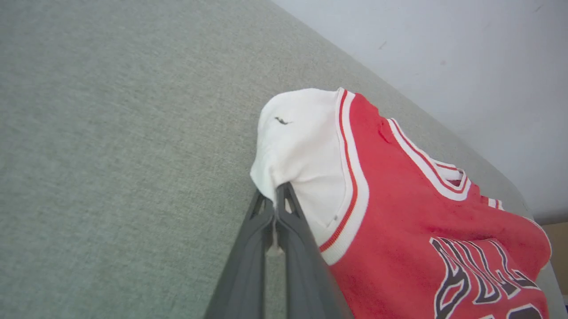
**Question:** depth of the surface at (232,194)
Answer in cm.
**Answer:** I'd estimate 14.4 centimetres.

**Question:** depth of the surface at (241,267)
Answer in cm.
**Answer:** I'd estimate 5.9 centimetres.

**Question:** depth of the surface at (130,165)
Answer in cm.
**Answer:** I'd estimate 12.7 centimetres.

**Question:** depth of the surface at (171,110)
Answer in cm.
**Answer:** I'd estimate 15.1 centimetres.

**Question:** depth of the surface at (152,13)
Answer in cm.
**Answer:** I'd estimate 18.3 centimetres.

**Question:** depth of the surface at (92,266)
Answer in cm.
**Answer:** I'd estimate 10.4 centimetres.

